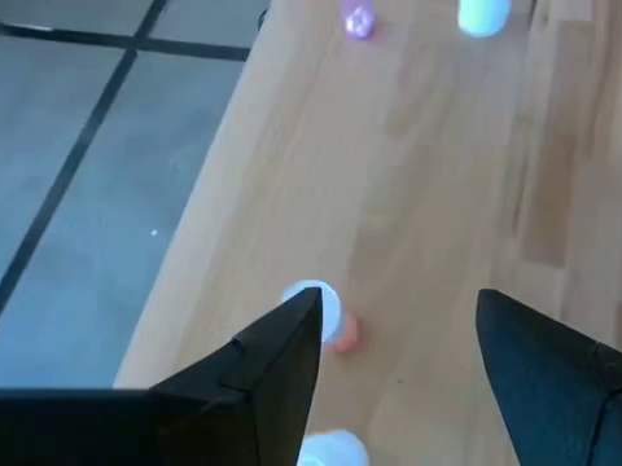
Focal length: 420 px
teleop check: sideways distance from claw to the white cap seen at (x=331, y=447) (mm)?
Answer: Relative to the jaws, the side-to-side position of the white cap seen at (x=331, y=447) is 25 mm to the left.
Do I correct left or right to get aligned with the pink-capped bottle seen at (x=362, y=23)?
Answer: Relative to the end effector, the pink-capped bottle seen at (x=362, y=23) falls on the left.
I'd like the distance from the camera to the white cap seen at (x=331, y=447). (Unit: mm)
Answer: The estimated depth of the white cap seen at (x=331, y=447) from the camera is 165 mm.
For the tool to point directly at the white cap seen at (x=331, y=447), does it move up or down in the camera picture?
Answer: To aim directly at the white cap seen at (x=331, y=447), the end effector must shift, in its own camera frame, down.
How far forward of the tool tip is the pink-capped bottle seen at (x=362, y=23), along the tool axis (mm)?
Answer: To be level with the pink-capped bottle seen at (x=362, y=23), the gripper must still advance 234 mm.
